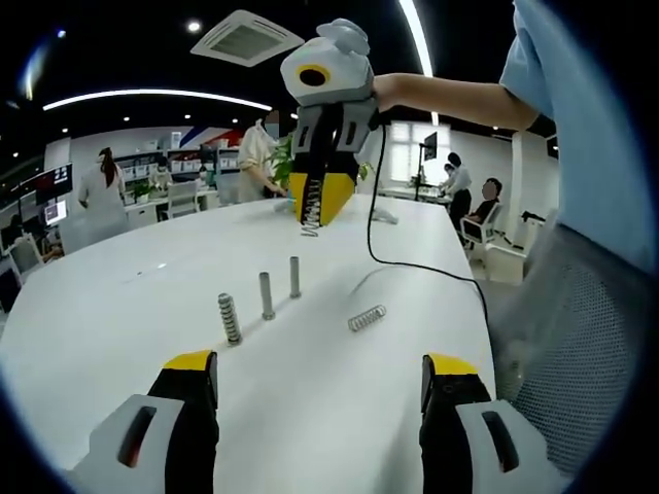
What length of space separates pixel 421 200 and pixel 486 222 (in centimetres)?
103.2

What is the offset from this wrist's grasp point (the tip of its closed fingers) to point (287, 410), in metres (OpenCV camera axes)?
(-0.031, 0.060, 0.021)

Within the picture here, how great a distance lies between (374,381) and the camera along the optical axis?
0.165 metres

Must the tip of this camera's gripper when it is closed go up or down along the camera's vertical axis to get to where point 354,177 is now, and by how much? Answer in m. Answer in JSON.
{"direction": "up", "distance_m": 0.126}

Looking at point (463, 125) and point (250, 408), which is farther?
point (463, 125)

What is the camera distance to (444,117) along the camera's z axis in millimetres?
3906

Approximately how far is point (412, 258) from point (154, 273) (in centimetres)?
54.0

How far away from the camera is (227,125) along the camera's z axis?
4723mm

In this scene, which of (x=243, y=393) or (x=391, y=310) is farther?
(x=391, y=310)

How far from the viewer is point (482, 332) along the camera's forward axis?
0.684 feet

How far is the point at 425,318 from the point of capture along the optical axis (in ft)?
0.812

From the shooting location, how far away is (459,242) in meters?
0.577

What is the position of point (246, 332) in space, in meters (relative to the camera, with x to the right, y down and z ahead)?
(-0.086, 0.085, 0.221)

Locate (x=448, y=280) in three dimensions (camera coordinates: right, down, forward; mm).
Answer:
(225, 43, 346)

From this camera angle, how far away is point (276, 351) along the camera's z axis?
19.9 cm

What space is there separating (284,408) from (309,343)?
8.1 cm

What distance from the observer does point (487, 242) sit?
6.683 ft

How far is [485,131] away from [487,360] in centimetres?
577.0

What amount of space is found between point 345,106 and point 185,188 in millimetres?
3032

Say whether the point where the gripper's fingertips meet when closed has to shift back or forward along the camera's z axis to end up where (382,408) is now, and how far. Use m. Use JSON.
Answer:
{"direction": "forward", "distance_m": 0.022}

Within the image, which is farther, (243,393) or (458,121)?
(458,121)

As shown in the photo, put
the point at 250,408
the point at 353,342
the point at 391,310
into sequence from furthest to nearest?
the point at 391,310
the point at 353,342
the point at 250,408

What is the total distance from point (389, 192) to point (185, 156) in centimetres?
472.6

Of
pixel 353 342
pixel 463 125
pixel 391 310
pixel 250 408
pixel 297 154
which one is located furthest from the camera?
pixel 463 125

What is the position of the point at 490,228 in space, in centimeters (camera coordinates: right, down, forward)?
(198.2, -32.7, 201.3)

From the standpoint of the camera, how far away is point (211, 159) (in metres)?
3.594

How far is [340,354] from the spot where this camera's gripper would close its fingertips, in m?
0.091
